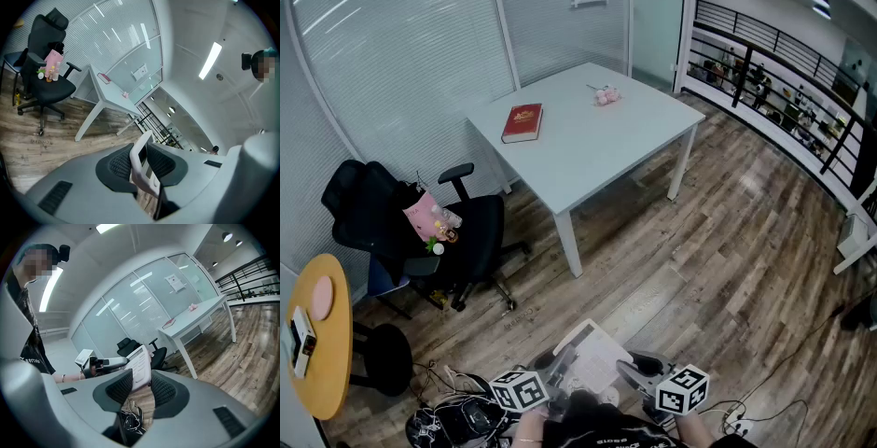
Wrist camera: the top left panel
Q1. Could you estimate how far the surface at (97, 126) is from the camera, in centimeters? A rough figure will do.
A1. 120

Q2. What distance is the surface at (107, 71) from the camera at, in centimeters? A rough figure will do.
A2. 122

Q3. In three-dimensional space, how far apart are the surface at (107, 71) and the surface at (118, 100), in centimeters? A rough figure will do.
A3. 97

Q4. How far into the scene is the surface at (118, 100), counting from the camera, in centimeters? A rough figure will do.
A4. 78

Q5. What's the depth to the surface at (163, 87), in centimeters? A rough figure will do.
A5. 311

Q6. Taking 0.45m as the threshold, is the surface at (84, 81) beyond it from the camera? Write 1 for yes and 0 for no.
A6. 1

